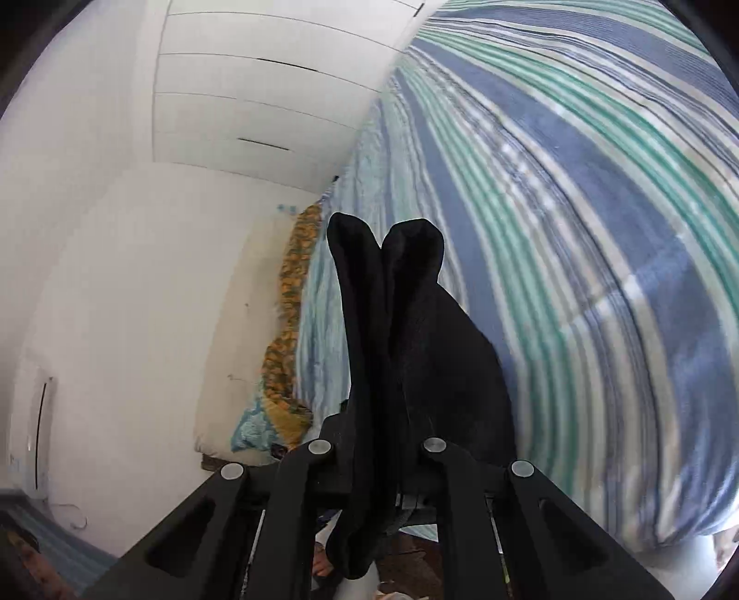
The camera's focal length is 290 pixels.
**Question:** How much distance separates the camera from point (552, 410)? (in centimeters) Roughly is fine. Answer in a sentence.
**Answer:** The range from the camera to point (552, 410) is 19 cm.

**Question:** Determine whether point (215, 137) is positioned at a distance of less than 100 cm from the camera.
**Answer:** Nope.

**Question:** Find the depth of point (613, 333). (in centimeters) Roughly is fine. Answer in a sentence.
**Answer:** The estimated depth of point (613, 333) from the camera is 15 cm.

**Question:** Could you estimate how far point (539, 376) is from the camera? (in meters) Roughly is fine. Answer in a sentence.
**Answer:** Seen from the camera, point (539, 376) lies at a depth of 0.21 m.

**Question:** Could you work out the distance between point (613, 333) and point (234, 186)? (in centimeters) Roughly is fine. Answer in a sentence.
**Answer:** A string stretched from point (613, 333) to point (234, 186) would measure 278 cm.

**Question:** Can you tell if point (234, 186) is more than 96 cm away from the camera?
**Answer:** Yep.

